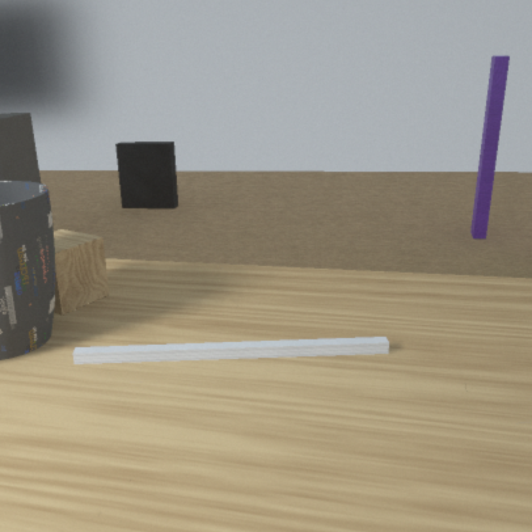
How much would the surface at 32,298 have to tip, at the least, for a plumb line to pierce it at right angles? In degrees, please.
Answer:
Around 81 degrees
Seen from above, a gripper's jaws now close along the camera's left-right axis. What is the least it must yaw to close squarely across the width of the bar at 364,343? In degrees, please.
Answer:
Around 86 degrees
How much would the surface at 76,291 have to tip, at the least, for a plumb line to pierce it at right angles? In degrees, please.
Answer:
Around 90 degrees
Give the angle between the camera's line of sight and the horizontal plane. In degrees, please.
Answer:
Around 19 degrees
